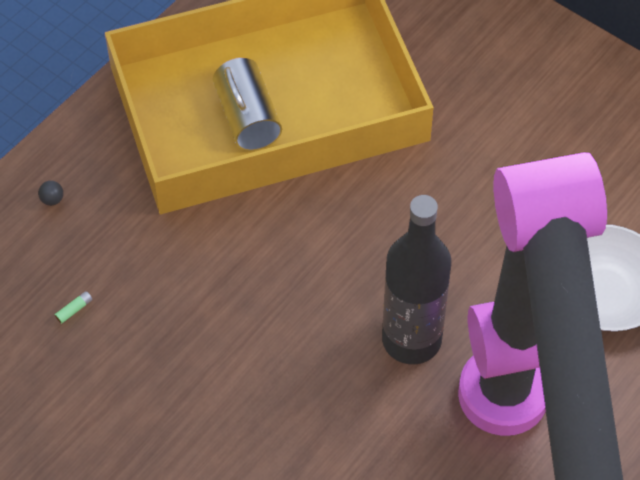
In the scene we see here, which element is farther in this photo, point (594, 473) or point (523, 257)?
point (523, 257)

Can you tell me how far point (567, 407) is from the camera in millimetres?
1560

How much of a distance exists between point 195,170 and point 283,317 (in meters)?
0.221

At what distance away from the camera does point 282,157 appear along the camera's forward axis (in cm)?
217.0

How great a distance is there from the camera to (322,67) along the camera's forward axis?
2.315 metres

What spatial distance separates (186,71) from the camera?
2312 mm

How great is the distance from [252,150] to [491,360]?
20.83 inches

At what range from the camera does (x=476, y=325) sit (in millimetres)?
1894

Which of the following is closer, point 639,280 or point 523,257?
point 523,257

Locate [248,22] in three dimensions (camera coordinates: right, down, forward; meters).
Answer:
(-0.100, -0.305, 2.328)

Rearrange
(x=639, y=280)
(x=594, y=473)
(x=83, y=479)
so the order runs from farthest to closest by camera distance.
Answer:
(x=639, y=280)
(x=83, y=479)
(x=594, y=473)

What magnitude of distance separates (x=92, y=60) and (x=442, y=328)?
147.6 centimetres

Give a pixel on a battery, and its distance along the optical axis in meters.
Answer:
(73, 307), 2.098 meters

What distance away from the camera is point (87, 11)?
3.368 m

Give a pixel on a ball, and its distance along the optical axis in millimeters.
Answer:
(50, 193), 2170 millimeters

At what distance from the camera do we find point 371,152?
2.228m

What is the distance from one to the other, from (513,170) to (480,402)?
0.459m

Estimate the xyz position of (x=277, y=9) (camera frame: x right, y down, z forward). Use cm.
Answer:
(-6.0, -32.3, 232.5)

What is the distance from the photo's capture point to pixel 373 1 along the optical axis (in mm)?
2325
